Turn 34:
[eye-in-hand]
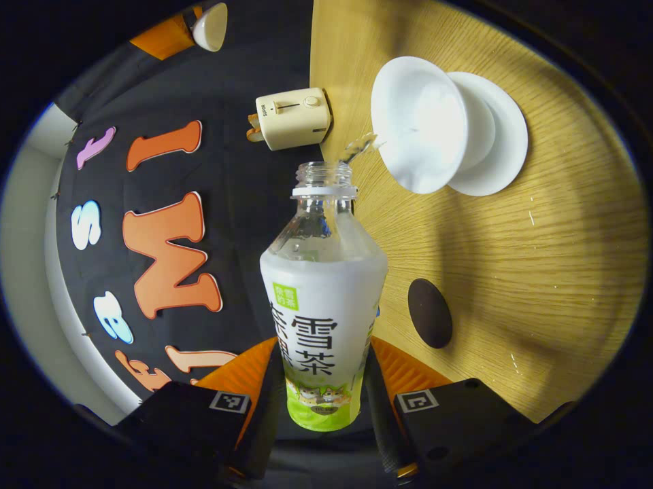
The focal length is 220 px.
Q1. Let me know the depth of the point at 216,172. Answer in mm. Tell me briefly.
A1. Around 549 millimeters.

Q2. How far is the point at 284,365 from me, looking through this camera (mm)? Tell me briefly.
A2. 106 millimeters, roughly.

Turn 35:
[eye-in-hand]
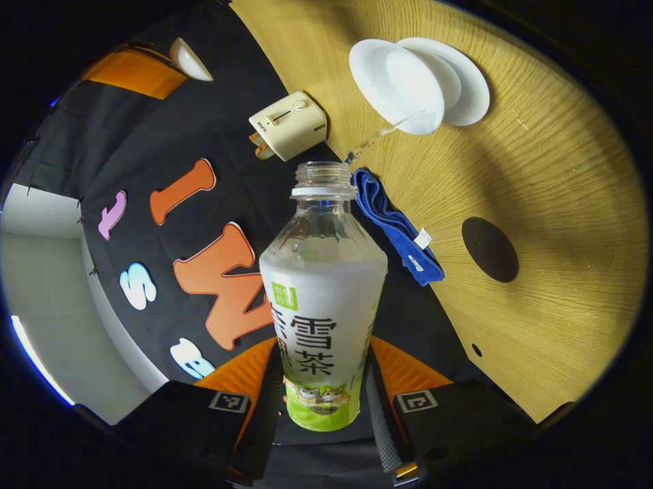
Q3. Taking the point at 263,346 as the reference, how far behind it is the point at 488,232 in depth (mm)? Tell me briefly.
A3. Around 72 millimeters, I think.

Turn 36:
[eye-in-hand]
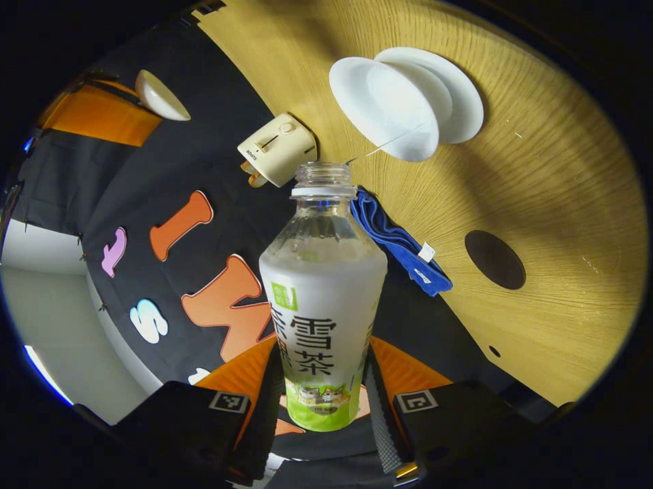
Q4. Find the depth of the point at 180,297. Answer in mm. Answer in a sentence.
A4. It's roughly 598 millimeters from the lens.

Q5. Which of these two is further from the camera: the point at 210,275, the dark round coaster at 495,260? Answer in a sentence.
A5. The point at 210,275, it's more distant.

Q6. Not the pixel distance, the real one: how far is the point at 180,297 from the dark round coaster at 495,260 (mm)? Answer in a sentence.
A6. It's about 823 millimeters.

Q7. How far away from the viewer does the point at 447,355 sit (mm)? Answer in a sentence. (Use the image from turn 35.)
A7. I'd say 524 millimeters.

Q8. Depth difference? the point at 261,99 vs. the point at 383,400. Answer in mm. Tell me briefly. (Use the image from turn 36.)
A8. 424 millimeters, approximately.

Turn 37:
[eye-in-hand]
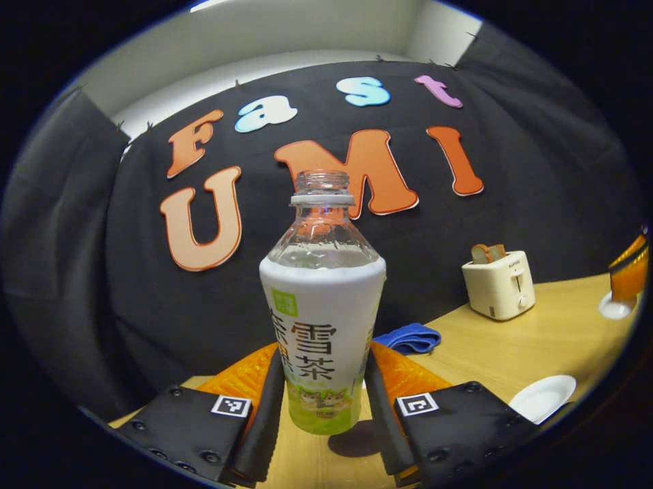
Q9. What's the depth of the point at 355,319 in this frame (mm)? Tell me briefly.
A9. 86 millimeters or so.

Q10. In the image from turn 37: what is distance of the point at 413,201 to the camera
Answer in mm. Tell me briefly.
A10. 577 millimeters, roughly.

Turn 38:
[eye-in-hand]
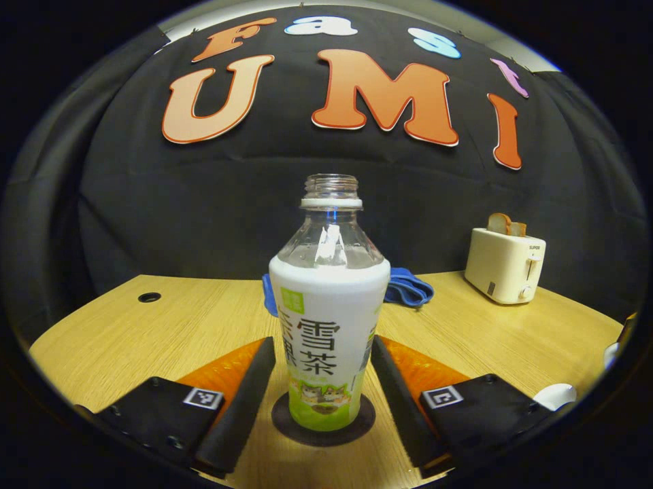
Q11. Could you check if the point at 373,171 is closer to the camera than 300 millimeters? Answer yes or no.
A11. No.

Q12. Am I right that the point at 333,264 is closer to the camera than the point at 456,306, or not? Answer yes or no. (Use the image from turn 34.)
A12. Yes.

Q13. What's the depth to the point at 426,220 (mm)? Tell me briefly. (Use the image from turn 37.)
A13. Around 580 millimeters.

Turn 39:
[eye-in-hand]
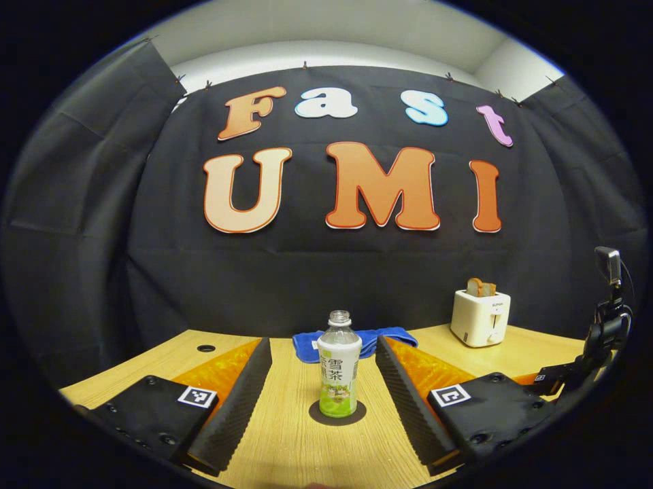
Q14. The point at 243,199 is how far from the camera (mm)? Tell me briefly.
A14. Looks like 626 millimeters.

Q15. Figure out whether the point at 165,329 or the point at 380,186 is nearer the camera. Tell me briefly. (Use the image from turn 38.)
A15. The point at 165,329, it seems.

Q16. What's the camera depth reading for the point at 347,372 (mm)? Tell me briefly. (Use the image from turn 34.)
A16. Approximately 96 millimeters.

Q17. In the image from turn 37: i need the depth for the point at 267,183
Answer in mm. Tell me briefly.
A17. Looks like 555 millimeters.

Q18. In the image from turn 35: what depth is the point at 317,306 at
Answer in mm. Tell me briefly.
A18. 80 millimeters.

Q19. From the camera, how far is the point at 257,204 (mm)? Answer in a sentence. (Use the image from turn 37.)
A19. The camera is 546 millimeters from the point at 257,204.

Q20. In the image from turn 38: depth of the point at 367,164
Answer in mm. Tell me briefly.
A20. Close to 419 millimeters.

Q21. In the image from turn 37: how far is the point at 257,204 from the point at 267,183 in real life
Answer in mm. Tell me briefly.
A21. 71 millimeters

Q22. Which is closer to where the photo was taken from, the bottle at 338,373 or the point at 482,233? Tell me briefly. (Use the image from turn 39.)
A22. The bottle at 338,373.

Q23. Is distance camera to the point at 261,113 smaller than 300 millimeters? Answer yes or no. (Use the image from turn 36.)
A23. No.

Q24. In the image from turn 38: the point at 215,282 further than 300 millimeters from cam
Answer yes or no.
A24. Yes.

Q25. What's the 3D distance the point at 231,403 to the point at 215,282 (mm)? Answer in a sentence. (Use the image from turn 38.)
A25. The distance is about 437 millimeters.

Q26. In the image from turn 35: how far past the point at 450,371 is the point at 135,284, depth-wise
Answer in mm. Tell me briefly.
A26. 93 millimeters more distance.

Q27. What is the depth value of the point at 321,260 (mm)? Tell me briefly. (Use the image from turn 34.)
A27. About 81 millimeters.

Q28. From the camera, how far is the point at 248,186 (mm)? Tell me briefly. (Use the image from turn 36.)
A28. Roughly 614 millimeters from the viewpoint.

